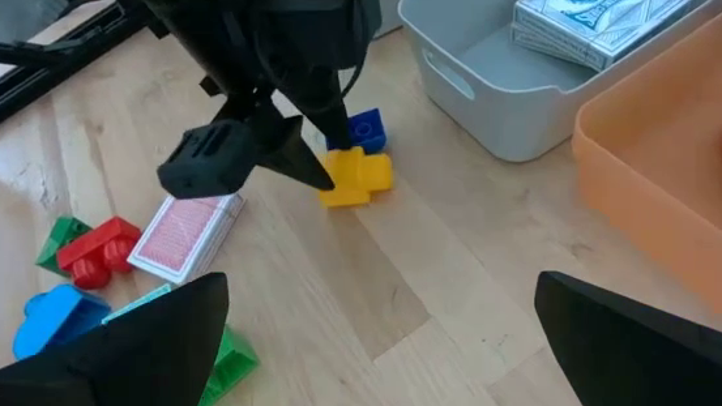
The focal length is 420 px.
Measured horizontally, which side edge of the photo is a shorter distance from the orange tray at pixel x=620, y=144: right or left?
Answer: right
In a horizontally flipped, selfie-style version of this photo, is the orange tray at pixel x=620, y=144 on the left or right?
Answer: left
